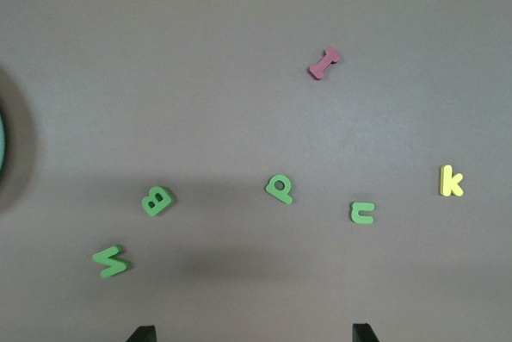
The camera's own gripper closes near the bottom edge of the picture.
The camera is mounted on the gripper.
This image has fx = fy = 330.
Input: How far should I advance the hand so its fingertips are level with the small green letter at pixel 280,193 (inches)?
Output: 8.1
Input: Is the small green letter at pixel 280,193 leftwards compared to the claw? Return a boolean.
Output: false
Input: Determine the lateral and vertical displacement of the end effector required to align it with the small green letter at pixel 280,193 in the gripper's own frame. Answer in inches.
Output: 0.6 right / 2.1 up
